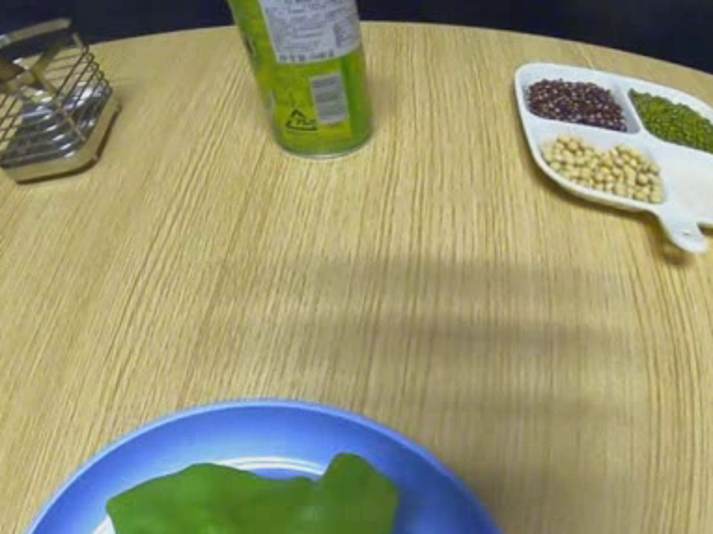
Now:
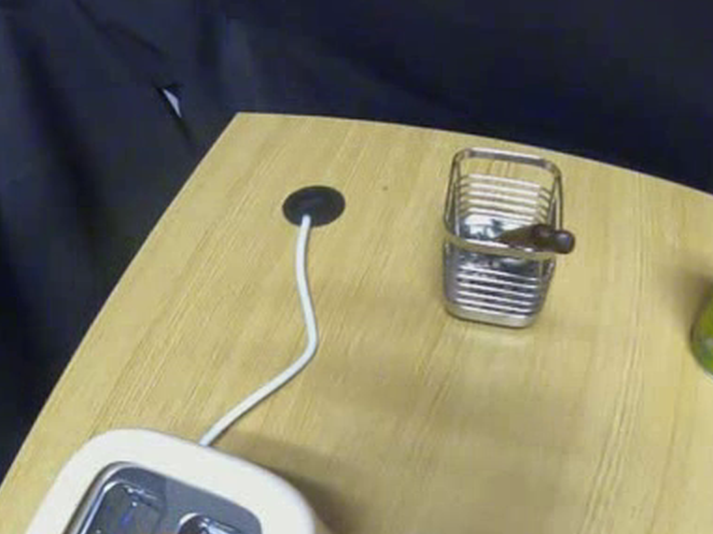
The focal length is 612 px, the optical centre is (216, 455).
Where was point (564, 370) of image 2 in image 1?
[117, 193]
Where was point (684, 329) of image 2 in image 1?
[265, 123]
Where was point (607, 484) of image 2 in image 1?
[150, 286]
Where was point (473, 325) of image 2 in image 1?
[35, 184]
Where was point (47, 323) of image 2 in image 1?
out of view
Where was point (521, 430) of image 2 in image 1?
[59, 261]
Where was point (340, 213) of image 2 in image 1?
out of view
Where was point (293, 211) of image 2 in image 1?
out of view
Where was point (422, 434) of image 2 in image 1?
out of view
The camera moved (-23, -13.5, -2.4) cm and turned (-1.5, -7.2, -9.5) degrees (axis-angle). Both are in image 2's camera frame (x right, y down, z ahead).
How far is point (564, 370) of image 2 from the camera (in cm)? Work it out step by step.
Same point in image 1: (117, 193)
Lens distortion: too large to triangulate
Depth by eye ≈ 37.7 cm
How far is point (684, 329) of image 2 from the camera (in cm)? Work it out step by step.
Same point in image 1: (265, 123)
Lens distortion: too large to triangulate
Depth by eye ≈ 35.3 cm
